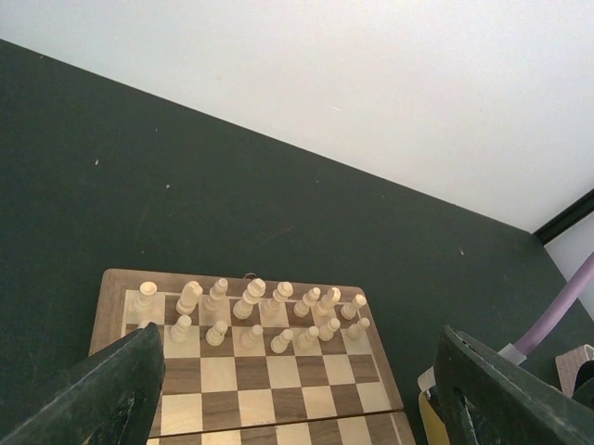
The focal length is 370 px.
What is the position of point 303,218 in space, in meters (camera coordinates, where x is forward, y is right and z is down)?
(0.532, 0.009, -0.010)

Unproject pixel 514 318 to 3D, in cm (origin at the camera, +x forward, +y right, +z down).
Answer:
(59.9, 36.0, 15.5)

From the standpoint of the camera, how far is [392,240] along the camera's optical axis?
591mm

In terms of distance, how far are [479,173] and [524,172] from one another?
10.0 cm

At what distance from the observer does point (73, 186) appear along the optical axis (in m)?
0.398

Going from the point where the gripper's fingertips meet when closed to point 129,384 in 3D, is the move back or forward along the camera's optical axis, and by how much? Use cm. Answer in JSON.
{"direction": "back", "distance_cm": 1.8}

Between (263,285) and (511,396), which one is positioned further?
(263,285)

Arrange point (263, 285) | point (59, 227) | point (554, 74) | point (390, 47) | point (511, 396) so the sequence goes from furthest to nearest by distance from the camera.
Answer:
1. point (554, 74)
2. point (390, 47)
3. point (59, 227)
4. point (263, 285)
5. point (511, 396)

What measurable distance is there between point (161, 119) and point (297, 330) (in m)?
0.377

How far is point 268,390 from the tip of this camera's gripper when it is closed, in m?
0.251

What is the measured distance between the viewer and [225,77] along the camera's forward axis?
1.912ft

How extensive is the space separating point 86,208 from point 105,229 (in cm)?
3.4

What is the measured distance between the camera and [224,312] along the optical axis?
35.0cm

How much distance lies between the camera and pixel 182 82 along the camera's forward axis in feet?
1.916

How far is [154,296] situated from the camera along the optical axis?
0.329 metres

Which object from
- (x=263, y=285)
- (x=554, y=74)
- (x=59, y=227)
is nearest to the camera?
(x=263, y=285)

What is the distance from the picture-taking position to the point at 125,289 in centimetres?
32.2

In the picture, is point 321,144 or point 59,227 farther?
point 321,144

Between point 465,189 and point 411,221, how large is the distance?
0.216 m

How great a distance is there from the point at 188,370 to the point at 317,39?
19.20 inches

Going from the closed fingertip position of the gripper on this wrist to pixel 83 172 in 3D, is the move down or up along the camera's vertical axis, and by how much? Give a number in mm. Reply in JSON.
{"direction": "up", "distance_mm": 93}

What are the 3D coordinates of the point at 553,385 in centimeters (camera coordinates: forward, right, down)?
(53.0, 37.7, 23.6)

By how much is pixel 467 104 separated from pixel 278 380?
22.41 inches

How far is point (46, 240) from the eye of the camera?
13.58 inches

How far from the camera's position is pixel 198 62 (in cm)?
56.4

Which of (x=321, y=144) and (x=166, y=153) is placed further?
(x=321, y=144)

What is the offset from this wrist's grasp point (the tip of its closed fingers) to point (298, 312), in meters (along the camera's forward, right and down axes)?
(0.287, 0.000, 0.059)
